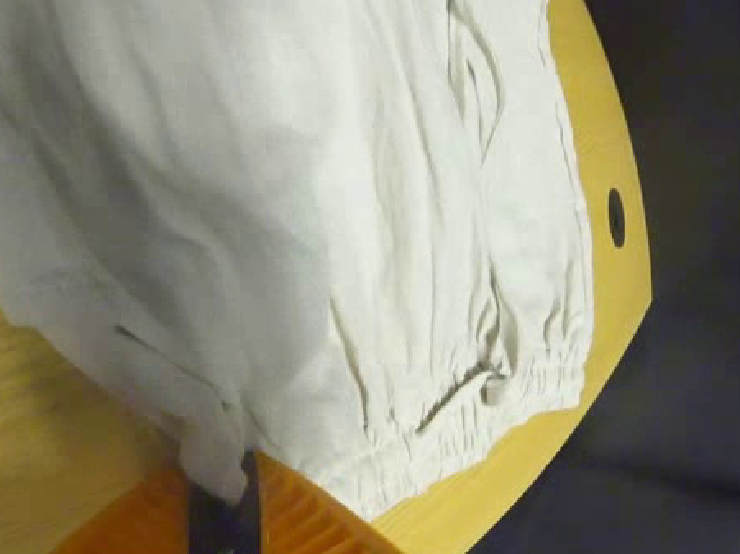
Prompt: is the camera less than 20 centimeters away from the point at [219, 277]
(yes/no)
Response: yes

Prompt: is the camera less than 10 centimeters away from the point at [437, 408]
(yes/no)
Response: no

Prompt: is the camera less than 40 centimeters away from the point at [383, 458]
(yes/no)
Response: yes

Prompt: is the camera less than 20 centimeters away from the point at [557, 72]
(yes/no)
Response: no

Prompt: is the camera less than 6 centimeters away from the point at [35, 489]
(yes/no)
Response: no

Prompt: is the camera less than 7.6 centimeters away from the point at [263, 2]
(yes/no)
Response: no

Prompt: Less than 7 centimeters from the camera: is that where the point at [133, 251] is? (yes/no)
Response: no

